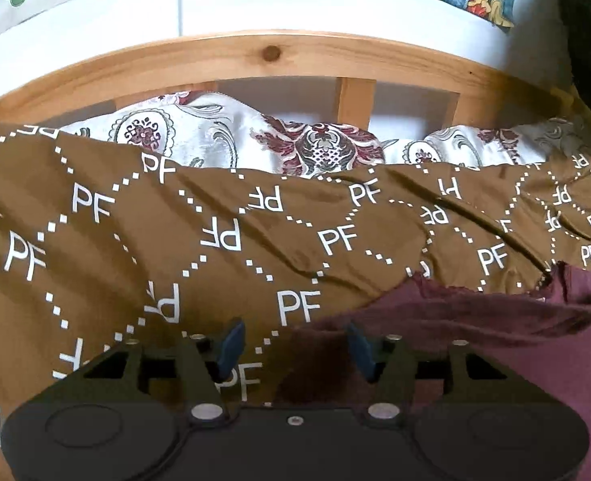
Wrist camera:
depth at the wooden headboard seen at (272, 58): 11.4 inches
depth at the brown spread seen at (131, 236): 6.9 inches
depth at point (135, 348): 3.3 inches
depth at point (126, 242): 6.7 inches
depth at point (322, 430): 2.1 inches
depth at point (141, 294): 6.3 inches
